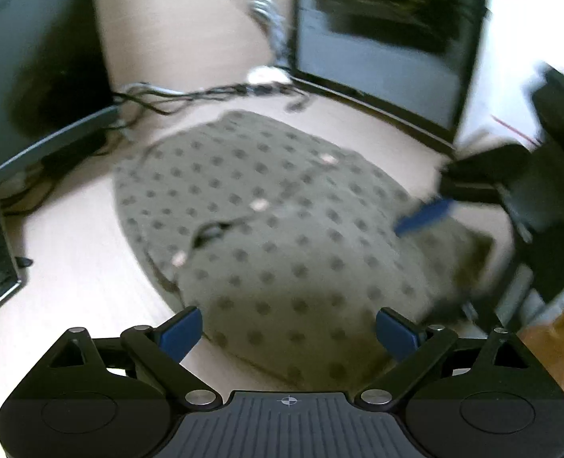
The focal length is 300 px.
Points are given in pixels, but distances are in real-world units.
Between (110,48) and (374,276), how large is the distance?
19.69 inches

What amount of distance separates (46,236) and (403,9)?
56.2 centimetres

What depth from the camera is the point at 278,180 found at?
10.41 inches

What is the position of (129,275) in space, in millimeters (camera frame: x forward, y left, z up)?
(235, 133, -40)

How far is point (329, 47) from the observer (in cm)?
46.4

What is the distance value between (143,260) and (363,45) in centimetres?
44.8

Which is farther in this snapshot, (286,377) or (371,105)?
(371,105)

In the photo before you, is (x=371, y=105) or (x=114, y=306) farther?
(x=371, y=105)

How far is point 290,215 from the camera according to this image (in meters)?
0.234

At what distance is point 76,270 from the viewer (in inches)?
9.30

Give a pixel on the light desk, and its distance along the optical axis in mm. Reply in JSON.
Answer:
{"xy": [72, 278], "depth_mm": 229}

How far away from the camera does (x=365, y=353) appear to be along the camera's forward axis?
16.5 cm

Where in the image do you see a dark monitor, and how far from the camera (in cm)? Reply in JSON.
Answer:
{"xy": [383, 42], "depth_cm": 38.3}

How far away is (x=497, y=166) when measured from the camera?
178mm

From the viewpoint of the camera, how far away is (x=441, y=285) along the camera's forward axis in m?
0.208

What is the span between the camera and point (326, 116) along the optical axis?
17.84 inches

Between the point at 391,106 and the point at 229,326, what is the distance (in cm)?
41.1

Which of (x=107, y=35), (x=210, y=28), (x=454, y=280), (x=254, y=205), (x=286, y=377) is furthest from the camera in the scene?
(x=210, y=28)

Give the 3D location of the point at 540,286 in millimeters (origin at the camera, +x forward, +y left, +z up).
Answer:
(122, -149, -32)

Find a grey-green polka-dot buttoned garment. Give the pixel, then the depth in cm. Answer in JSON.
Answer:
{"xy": [279, 230], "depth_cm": 22.3}
